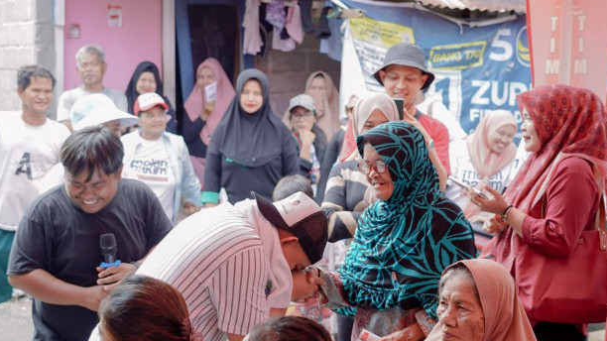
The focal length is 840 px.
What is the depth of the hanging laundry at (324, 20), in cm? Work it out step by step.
Endpoints: (324, 6), (324, 39)
Real size ≈ 33.1 cm
Size in the image = 39 − 6 = 33 px
Depth = focal length × real size ÷ size in the image = 840 × 33.1 ÷ 33 = 842.5 cm
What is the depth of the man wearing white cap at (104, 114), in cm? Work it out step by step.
Endpoints: (70, 113), (138, 119)
Real size ≈ 37.1 cm
Size in the image = √((138 − 70)² + (119 − 113)²) = 68 px
Depth = focal length × real size ÷ size in the image = 840 × 37.1 ÷ 68 = 458.3 cm
